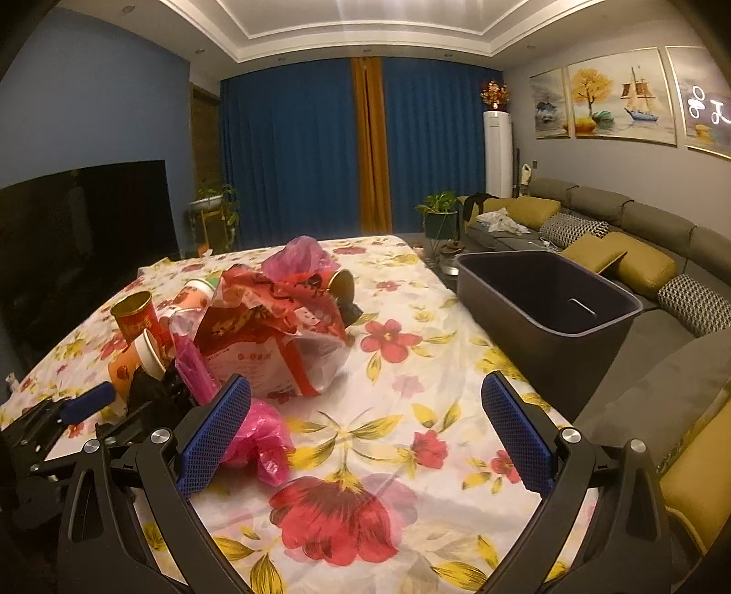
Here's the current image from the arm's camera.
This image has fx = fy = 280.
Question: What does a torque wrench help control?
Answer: How tightly a bolt is turned

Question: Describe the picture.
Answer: A gripper reaches over a flower-patterned table with paper cups and plastic bags on it, in a living room with a sofa, a TV and blue curtains.

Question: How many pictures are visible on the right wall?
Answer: There are three pictures visible on the right wall.

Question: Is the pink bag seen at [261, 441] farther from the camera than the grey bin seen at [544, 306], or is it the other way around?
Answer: grey bin

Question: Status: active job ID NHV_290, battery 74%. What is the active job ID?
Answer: The active job ID is NHV_290.

